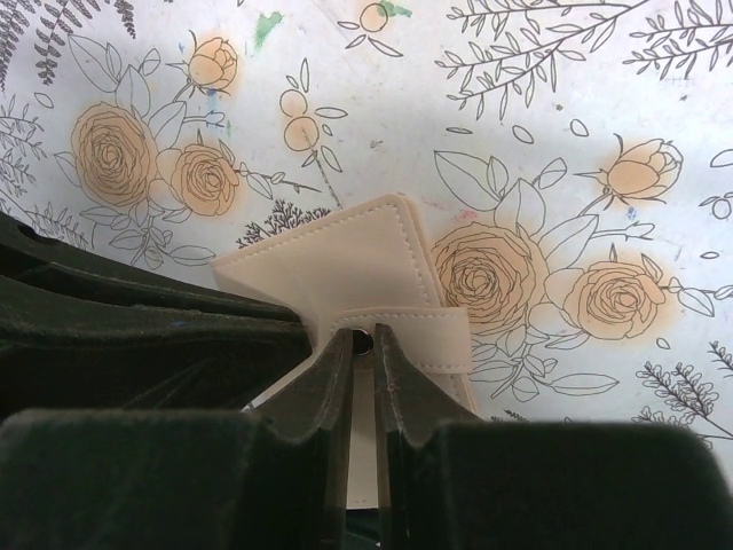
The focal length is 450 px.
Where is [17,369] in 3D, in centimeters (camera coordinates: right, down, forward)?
(-7.0, 1.8, 8.8)

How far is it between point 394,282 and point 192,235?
8.4cm

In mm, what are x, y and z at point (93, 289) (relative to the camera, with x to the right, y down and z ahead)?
(-70, 2, 113)

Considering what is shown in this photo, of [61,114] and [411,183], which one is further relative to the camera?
[61,114]

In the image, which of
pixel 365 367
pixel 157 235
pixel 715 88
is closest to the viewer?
pixel 715 88

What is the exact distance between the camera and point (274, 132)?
0.154m

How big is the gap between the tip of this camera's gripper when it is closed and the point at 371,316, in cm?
0.8

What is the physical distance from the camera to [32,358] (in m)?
0.086

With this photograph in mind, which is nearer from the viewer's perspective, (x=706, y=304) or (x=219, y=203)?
(x=706, y=304)

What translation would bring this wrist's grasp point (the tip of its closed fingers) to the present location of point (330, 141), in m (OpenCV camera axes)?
(-0.011, -0.066, 0.000)

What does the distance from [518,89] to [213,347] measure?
11.3 centimetres

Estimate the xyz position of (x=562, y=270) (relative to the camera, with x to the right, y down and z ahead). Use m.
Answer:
(0.062, -0.003, 0.142)

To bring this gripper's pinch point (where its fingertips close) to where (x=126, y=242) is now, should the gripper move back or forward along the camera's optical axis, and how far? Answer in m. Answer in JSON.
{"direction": "forward", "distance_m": 0.034}

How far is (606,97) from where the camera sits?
125 mm

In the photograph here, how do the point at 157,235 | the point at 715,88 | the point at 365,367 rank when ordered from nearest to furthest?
1. the point at 715,88
2. the point at 365,367
3. the point at 157,235

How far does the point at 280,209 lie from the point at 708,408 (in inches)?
6.16

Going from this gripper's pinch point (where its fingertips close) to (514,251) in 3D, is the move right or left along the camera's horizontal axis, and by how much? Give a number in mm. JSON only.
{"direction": "right", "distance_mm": 49}

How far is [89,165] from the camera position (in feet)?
0.584

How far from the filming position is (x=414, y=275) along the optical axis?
0.142m

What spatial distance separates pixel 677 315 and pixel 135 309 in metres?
0.154

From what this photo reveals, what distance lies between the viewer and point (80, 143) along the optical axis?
0.577ft

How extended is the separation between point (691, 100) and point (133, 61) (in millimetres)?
179

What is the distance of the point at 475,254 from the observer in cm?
14.8

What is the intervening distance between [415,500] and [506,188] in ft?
0.355

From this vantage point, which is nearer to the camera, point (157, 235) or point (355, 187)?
point (355, 187)

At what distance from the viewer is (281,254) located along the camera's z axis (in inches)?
5.93

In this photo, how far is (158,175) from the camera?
17.1 centimetres
